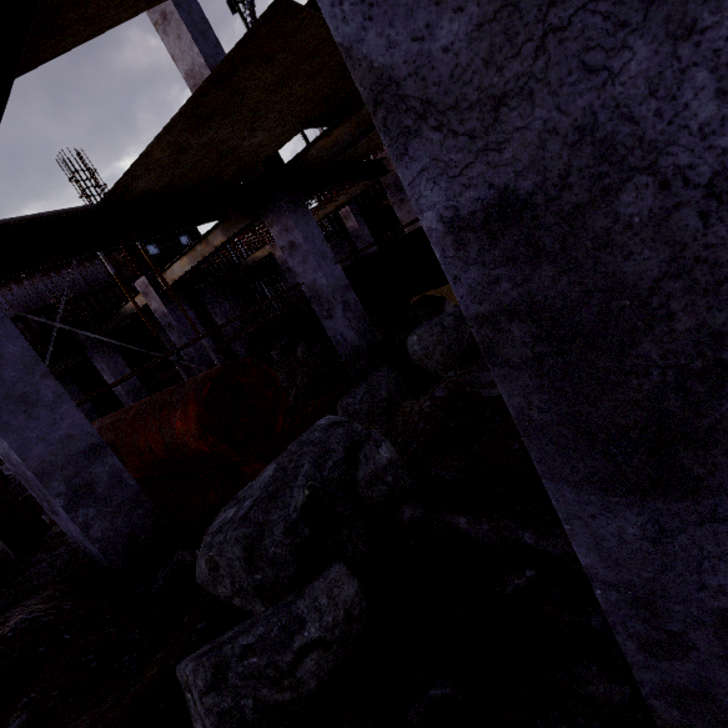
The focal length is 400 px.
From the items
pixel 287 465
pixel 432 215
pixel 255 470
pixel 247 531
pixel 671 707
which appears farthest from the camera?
pixel 255 470

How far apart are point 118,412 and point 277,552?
581 centimetres

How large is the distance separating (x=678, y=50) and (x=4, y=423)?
4880 millimetres

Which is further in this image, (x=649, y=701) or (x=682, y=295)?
(x=649, y=701)

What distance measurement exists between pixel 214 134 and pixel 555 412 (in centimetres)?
490

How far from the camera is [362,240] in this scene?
17860 millimetres

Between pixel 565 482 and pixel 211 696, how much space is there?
2.01 m

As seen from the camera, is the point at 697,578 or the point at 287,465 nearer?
the point at 697,578

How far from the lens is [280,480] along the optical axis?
2874mm

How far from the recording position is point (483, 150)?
2.46 ft

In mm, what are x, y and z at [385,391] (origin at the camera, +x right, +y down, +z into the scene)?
(393, 488, 7227)

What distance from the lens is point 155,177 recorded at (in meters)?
4.75

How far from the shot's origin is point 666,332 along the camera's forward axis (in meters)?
0.75

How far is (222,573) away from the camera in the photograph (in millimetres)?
2683

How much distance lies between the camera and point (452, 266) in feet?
2.92

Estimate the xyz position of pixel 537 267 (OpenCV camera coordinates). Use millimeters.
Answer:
(355, -197, 803)

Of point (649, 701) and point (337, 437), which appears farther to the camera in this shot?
point (337, 437)

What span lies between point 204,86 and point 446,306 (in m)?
6.52

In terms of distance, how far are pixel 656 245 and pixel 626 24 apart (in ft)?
1.12

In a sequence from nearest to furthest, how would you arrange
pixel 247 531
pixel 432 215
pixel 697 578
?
1. pixel 432 215
2. pixel 697 578
3. pixel 247 531

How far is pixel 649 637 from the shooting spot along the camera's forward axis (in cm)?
113

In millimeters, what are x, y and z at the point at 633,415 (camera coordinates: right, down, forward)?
(584, 110, 853)

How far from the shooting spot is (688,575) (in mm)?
976
